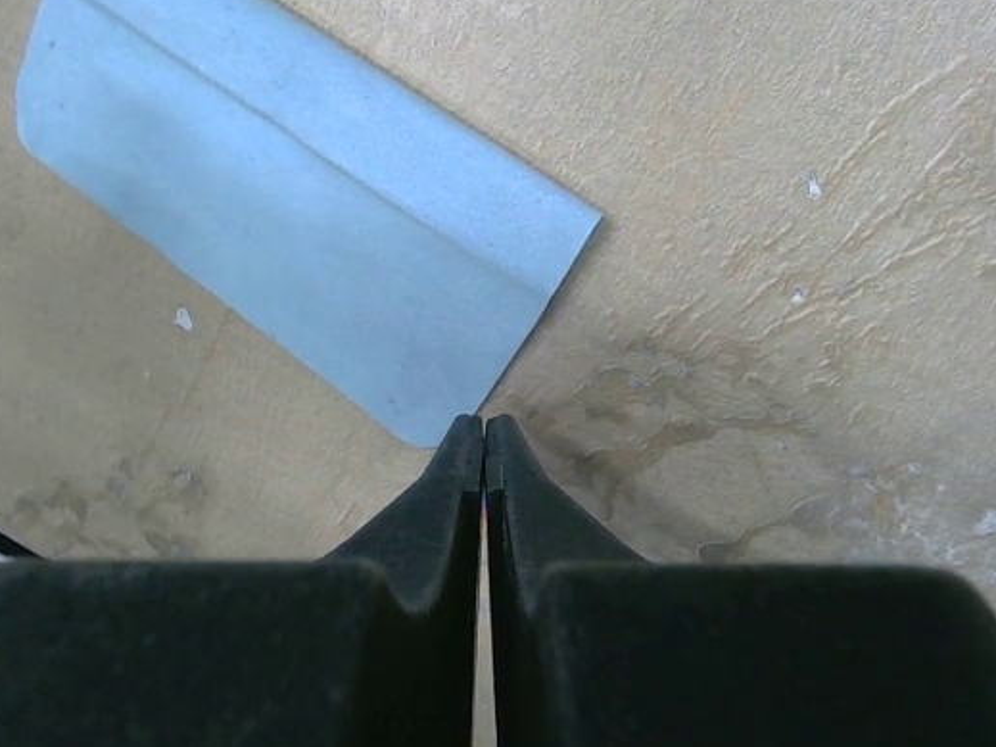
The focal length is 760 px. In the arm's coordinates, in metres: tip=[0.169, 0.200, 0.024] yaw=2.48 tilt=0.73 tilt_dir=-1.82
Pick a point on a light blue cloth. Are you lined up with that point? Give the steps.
Light blue cloth: at (365, 227)
Spot straight below the gripper: (508, 410)
Error right in the picture ≈ -0.032 m
Error up in the picture ≈ 0.039 m
Picture right, in the arm's axes = (cos(yaw), sin(yaw)) = (cos(2.48), sin(2.48)) = (-0.789, 0.614)
Picture up, in the arm's axes = (-sin(yaw), cos(yaw)) = (-0.614, -0.789)
Move = error right · picture right + error up · picture up = -0.032 · (-0.789, 0.614) + 0.039 · (-0.614, -0.789) = (0.001, -0.050) m
Goal = tip + move = (0.169, 0.200) + (0.001, -0.050) = (0.170, 0.150) m
Length of the move = √(0.001² + (-0.050)²) = 0.050 m
Lined up (within 0.02 m)? 0.050 ≥ 0.02, so no
